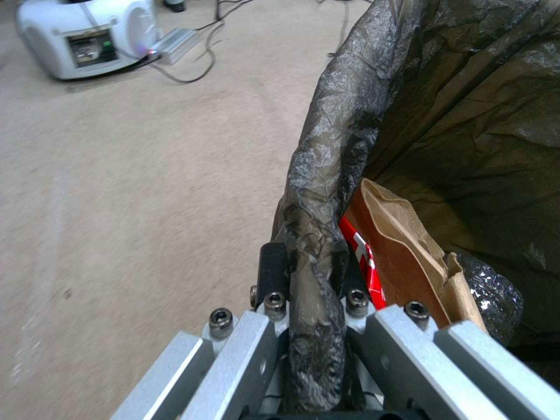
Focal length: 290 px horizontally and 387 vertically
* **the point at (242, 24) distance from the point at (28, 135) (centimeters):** 109.1
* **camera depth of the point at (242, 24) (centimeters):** 160.6
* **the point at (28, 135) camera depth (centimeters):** 103.6
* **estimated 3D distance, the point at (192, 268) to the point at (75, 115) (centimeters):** 80.8
